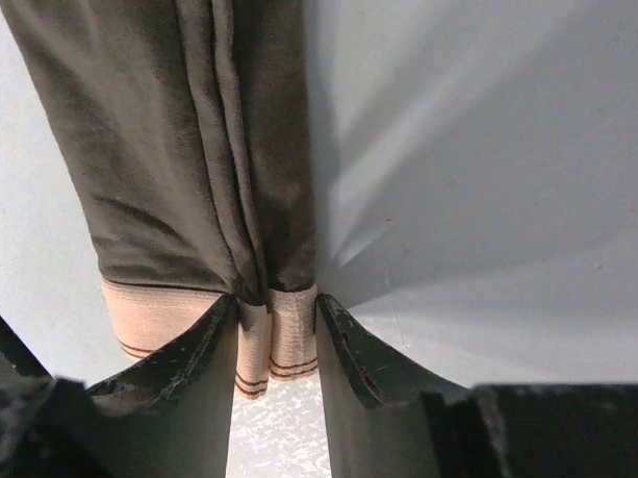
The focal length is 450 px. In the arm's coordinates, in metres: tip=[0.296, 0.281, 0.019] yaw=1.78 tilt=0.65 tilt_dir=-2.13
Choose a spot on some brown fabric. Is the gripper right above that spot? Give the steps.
Brown fabric: pixel (170, 83)
Going straight down, the gripper lands at: (278, 303)
Gap right in the image ≈ -0.028 m
Gap up in the image ≈ 0.068 m
Image right, in the arm's axes = (cos(yaw), sin(yaw)) = (cos(1.78), sin(1.78)) = (-0.208, 0.978)
Image up, in the arm's axes = (-sin(yaw), cos(yaw)) = (-0.978, -0.208)
Move = gap right * image right + gap up * image up = -0.028 * (-0.208, 0.978) + 0.068 * (-0.978, -0.208) = (-0.061, -0.042) m
Target = tip + move = (0.296, 0.281) + (-0.061, -0.042) = (0.235, 0.239) m
Length of the move = sqrt((-0.061)^2 + (-0.042)^2) = 0.074 m
Lined up (within 0.02 m)? 0.074 >= 0.02, so no
